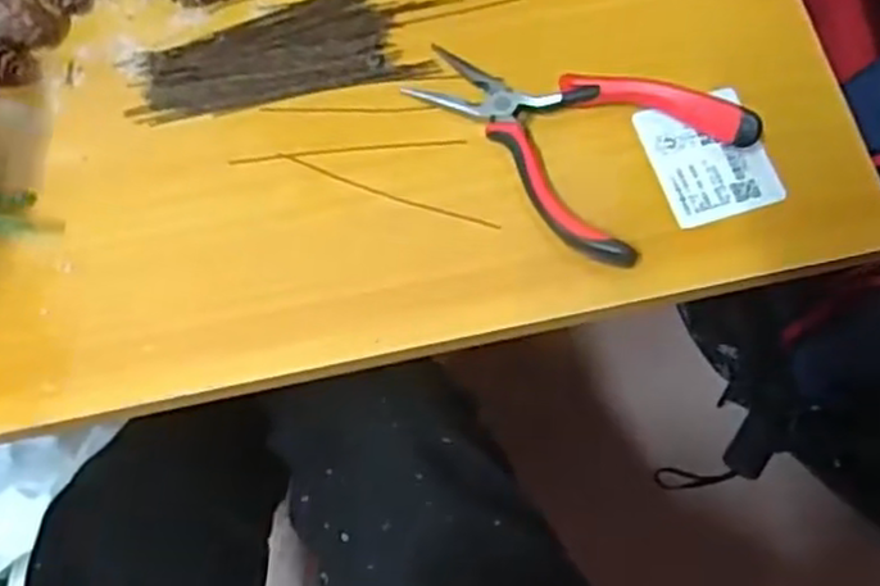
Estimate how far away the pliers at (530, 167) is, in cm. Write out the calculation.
Edges: (403, 90), (761, 135)
Real size across the view: about 15.6 cm
Apparent size = sqrt((761 - 403)^2 + (135 - 90)^2) = 361 px
Focal length: about 890 px
Depth = focal length * real size / apparent size = 890 * 15.6 / 361 = 38.5 cm
